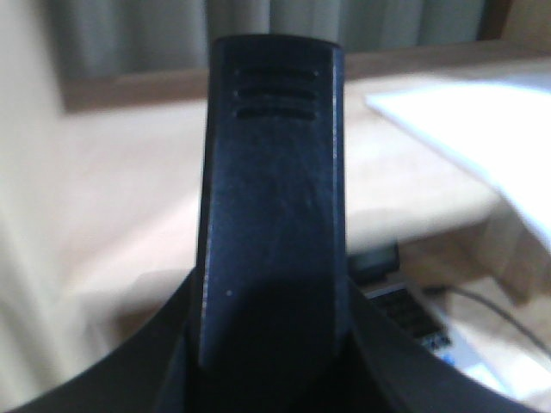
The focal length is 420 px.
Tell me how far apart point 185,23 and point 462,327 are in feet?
1.802

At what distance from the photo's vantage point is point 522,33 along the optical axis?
0.563 m

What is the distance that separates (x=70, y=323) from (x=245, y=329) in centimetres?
16.7

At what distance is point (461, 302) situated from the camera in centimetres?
62.7

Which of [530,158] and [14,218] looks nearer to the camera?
[14,218]

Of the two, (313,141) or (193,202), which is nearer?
(313,141)

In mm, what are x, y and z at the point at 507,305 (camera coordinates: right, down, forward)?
(356, 174, 626)

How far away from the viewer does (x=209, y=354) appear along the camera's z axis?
8.1 cm

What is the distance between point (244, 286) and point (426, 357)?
0.036m

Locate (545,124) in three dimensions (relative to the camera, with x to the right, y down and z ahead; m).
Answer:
(0.234, -0.053, 0.355)

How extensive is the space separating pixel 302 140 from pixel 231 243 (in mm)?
28

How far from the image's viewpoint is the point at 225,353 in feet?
0.269

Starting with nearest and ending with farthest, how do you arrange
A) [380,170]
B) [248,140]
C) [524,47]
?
[248,140] → [380,170] → [524,47]

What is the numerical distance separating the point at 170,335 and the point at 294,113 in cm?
5.3

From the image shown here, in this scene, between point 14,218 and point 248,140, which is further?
point 14,218

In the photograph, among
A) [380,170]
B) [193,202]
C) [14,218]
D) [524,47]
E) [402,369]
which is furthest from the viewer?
[524,47]

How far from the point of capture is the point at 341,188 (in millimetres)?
93

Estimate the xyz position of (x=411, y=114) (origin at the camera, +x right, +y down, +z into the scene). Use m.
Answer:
(0.127, -0.064, 0.369)

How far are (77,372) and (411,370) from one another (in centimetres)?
22.3

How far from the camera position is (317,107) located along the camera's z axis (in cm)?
9.5

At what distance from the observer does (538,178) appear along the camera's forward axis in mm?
283

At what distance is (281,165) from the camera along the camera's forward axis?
0.092 m

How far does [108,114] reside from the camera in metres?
0.364
